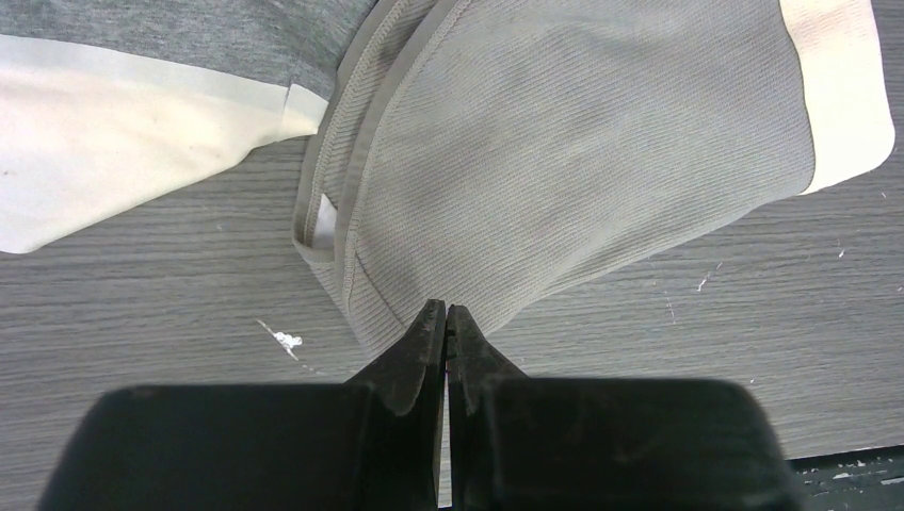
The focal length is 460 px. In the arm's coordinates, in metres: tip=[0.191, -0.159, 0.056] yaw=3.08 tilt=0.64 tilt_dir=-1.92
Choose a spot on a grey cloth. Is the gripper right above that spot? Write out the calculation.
Grey cloth: pixel (582, 128)
Spot straight below the gripper: (428, 283)
Offset right in the picture ≈ 0.058 m
Offset up in the picture ≈ 0.059 m
Picture right, in the arm's axes = (cos(yaw), sin(yaw)) = (cos(3.08), sin(3.08)) = (-0.998, 0.062)
Picture up, in the arm's axes = (-sin(yaw), cos(yaw)) = (-0.062, -0.998)
Move = offset right × picture right + offset up × picture up = 0.058 × (-0.998, 0.062) + 0.059 × (-0.062, -0.998) = (-0.062, -0.055) m
Goal = tip + move = (0.191, -0.159) + (-0.062, -0.055) = (0.129, -0.214) m
Distance to move = √((-0.062)² + (-0.055)²) = 0.083 m
Lined up (within 0.02 m)? 0.083 ≥ 0.02, so no
